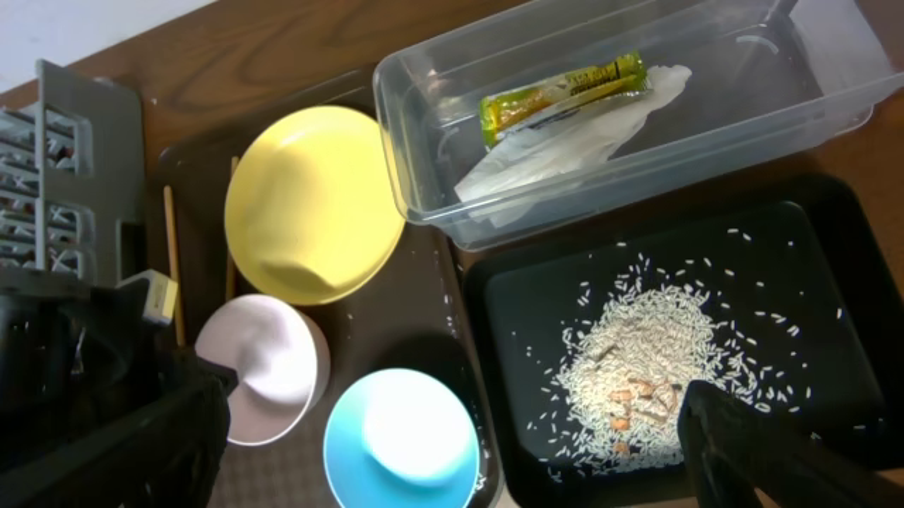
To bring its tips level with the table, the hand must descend 27.7 cm.
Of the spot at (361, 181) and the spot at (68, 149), the spot at (361, 181) is lower.
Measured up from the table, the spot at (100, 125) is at 4.4 cm.
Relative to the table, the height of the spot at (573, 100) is 2.6 cm.
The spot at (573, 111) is 2.4 cm above the table.
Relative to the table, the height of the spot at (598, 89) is 2.8 cm.
